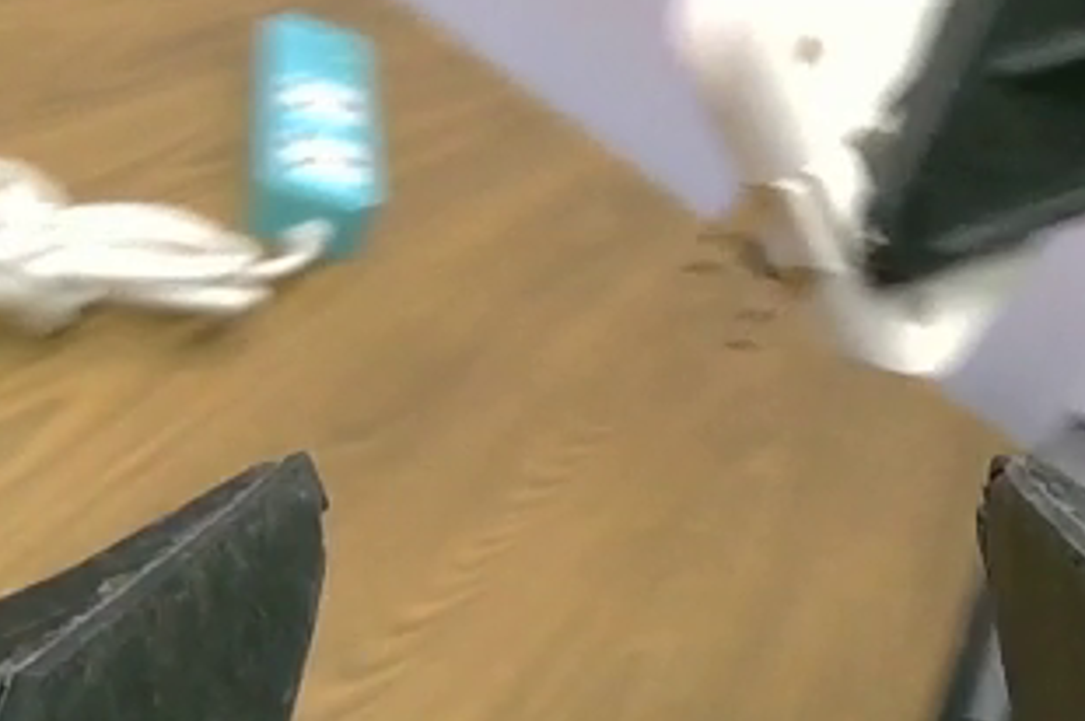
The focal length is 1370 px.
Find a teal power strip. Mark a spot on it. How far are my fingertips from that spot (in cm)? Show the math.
Where the fingertips would meet: pixel (652, 484), depth ≈ 14.9 cm
Teal power strip: pixel (320, 124), depth ≈ 62.3 cm
Forward = object depth − fingertip depth = 62.3 − 14.9 = 47.4 cm
Right of the fingertips ≈ -17.0 cm
Down from the fingertips ≈ -11.2 cm
Distance = √(forward² + right² + down²) = √(47.4² + (-17.0)² + (-11.2)²) = 51.6 cm
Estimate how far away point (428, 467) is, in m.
0.529
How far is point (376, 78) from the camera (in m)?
0.752
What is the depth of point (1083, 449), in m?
0.834
